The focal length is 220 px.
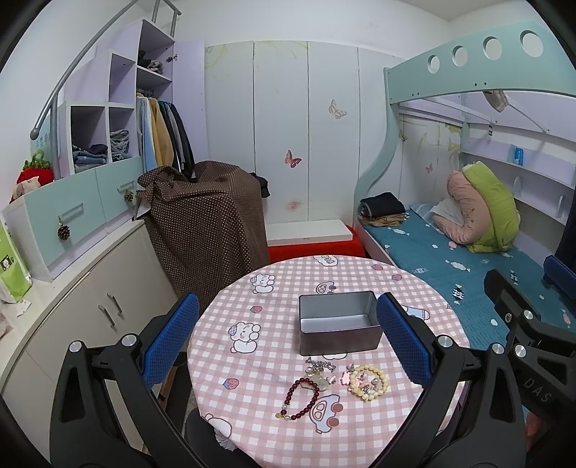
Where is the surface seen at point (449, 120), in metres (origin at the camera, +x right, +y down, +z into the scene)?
(1.455, -1.001, 1.402)

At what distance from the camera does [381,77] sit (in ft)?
4.30

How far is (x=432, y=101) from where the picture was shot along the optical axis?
3.379ft

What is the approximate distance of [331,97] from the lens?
138.5 cm

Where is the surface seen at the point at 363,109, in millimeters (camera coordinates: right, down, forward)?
(566, -923, 1423)

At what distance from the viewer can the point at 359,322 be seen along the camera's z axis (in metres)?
0.40

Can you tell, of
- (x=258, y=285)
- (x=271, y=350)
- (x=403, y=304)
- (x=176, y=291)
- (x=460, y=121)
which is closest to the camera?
(x=271, y=350)

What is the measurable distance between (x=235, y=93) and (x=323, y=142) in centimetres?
74.5

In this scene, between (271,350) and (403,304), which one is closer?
(271,350)

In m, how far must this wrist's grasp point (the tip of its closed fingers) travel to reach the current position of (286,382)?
0.26

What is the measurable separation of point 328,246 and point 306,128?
859mm

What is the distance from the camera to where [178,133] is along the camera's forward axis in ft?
3.92

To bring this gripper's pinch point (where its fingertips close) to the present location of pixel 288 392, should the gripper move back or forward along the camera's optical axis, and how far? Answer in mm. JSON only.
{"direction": "forward", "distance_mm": 140}

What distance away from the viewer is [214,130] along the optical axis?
1.44m

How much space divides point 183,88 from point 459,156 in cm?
243.6

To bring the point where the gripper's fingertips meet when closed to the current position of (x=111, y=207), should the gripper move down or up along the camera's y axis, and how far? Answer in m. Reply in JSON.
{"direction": "up", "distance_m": 0.139}

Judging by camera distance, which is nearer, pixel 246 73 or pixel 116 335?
pixel 116 335

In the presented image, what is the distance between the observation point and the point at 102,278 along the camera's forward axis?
0.56 meters

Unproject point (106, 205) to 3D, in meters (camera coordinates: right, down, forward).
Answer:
(-0.764, -0.110, 0.691)

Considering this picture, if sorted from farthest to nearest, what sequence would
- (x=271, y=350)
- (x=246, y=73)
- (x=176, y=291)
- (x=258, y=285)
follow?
1. (x=246, y=73)
2. (x=176, y=291)
3. (x=258, y=285)
4. (x=271, y=350)

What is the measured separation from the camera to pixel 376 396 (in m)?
0.24

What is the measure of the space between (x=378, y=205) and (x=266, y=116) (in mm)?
1026

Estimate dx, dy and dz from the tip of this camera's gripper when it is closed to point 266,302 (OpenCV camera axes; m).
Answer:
(-0.049, 0.125, 0.350)

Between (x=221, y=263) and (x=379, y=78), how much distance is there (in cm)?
171.3

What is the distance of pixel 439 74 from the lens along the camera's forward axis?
740 millimetres

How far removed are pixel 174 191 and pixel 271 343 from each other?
2.747 ft

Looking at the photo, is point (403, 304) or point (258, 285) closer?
point (403, 304)
